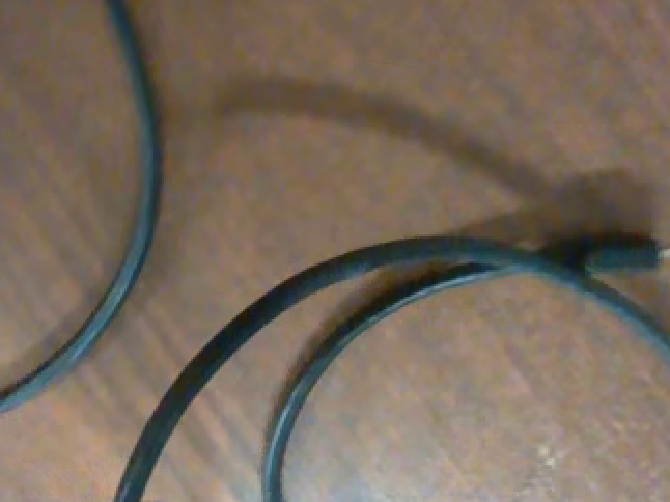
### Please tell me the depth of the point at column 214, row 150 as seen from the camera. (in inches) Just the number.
7.2

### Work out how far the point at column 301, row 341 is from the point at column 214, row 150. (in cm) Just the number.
5.8

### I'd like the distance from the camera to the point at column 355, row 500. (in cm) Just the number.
20.0

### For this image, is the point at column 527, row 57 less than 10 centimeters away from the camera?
No

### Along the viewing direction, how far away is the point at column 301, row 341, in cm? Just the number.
19.2

